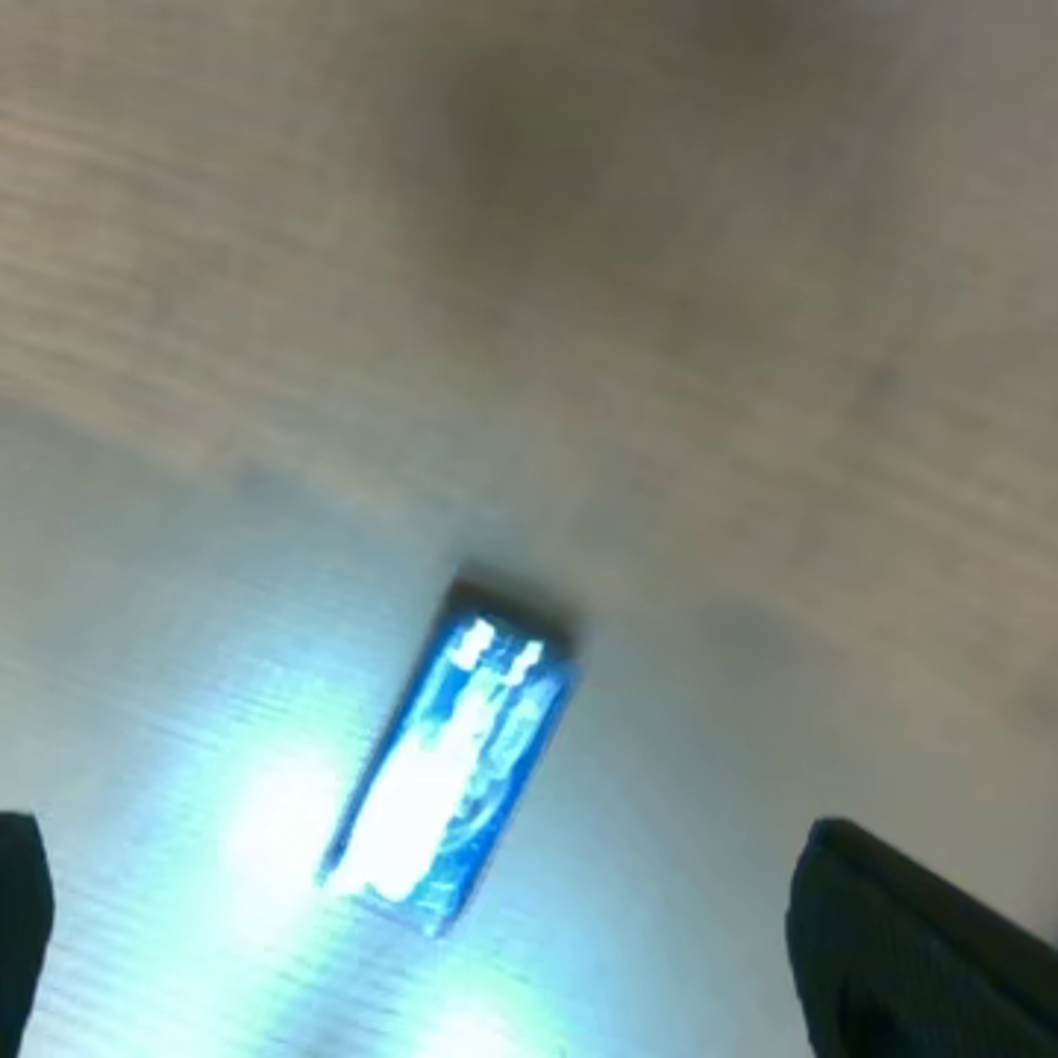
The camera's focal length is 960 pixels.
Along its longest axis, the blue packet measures nine centimetres.
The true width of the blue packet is four centimetres.
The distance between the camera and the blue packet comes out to twenty-five centimetres.
